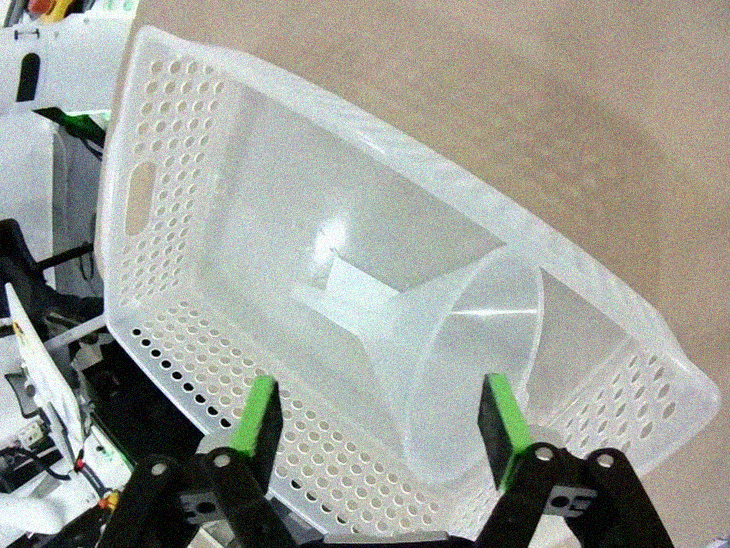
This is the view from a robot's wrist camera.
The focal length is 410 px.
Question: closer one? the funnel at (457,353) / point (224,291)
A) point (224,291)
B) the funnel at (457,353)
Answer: B

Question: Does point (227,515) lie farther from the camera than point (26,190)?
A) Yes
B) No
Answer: B

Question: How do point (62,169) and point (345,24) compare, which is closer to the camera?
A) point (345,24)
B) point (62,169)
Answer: A

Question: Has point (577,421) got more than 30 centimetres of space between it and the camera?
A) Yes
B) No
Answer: B

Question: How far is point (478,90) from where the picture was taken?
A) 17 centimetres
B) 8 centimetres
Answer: A

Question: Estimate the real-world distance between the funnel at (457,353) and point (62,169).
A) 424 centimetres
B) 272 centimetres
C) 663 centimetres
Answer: B

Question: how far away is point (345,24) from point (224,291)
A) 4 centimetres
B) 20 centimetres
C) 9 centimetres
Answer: B

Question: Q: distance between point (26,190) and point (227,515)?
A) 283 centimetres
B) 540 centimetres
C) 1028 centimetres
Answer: A

